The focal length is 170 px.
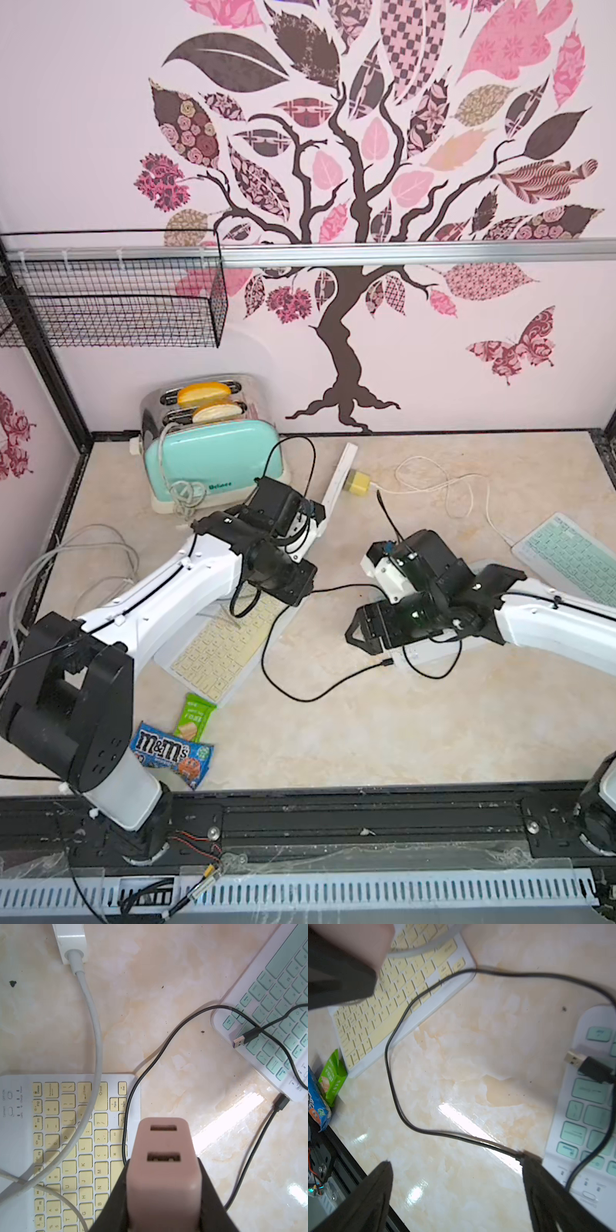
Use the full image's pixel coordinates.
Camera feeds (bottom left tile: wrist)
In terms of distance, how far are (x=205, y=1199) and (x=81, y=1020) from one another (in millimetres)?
189

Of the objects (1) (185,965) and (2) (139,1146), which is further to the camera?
(1) (185,965)

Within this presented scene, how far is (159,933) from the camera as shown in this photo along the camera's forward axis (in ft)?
0.623

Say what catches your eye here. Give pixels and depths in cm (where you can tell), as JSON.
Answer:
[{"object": "thick white cable", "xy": [95, 1031]}, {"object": "pink charger block", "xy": [162, 1136], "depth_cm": 7.8}, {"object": "yellow keyboard", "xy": [71, 1164], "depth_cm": 19.6}]

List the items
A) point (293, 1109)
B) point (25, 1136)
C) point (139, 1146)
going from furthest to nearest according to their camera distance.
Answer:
point (293, 1109)
point (25, 1136)
point (139, 1146)

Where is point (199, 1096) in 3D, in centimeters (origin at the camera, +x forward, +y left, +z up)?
(20.4, -5.5, -2.0)

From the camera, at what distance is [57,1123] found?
192mm

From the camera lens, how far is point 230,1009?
189 millimetres

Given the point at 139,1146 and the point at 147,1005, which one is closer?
the point at 139,1146

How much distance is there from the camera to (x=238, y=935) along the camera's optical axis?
195 mm

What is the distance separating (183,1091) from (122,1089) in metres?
0.070

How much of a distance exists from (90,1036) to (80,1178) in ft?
0.484

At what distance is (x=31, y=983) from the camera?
184mm

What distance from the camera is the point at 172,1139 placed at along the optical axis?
7.6cm

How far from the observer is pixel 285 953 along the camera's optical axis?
0.197 metres

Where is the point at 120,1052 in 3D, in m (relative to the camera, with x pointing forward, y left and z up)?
(0.195, 0.038, 0.027)

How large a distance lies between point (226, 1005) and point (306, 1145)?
199 millimetres

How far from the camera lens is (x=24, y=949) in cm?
18.2
